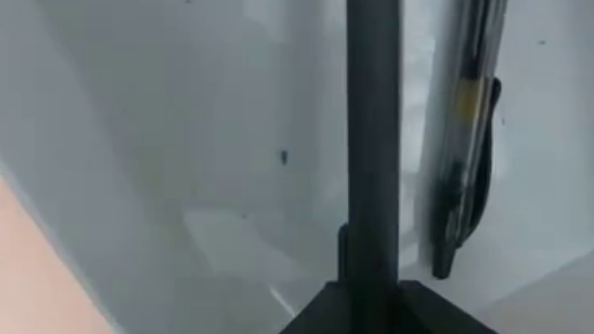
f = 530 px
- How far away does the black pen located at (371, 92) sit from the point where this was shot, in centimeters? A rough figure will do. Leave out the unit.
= 9
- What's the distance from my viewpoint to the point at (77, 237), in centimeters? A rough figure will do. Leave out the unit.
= 14
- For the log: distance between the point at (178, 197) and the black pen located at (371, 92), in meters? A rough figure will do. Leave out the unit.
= 0.06
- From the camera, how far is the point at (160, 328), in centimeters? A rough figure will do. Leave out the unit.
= 15
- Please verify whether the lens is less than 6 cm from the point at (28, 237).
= no
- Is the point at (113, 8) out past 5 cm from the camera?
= yes
